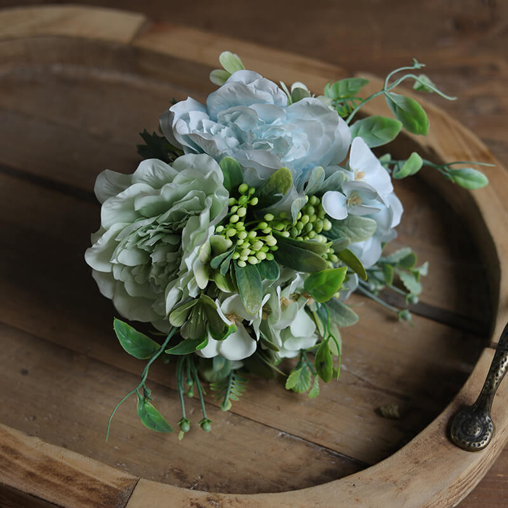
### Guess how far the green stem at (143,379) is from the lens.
The depth is 49.5 centimetres.

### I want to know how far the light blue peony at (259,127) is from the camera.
49.3 centimetres or so.

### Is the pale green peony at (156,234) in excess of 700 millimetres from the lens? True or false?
False.

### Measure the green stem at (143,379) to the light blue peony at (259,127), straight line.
Best guess: 14.8 centimetres.

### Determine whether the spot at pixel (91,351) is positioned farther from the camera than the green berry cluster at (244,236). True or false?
True.

